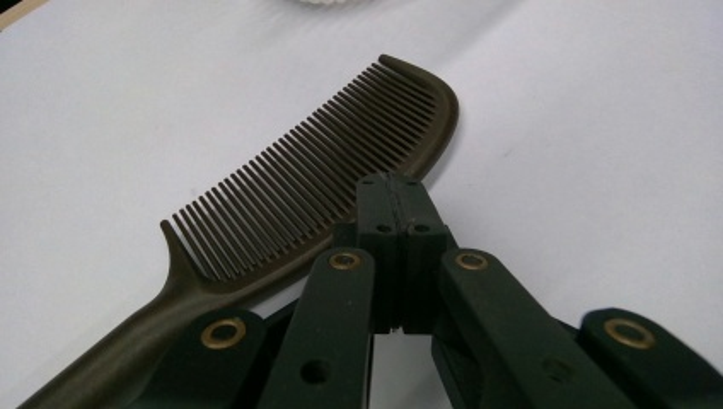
Operator: Can the camera see the comb right now?
Robot: Yes.
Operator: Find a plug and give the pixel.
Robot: Not in frame.
Operator: Assess if pixel (718, 172) is at a larger distance from the camera than pixel (0, 236).
Robot: No.
Operator: Could you work out the distance between pixel (17, 161) and pixel (109, 34)? Report lengths in cm.
Robot: 8.5
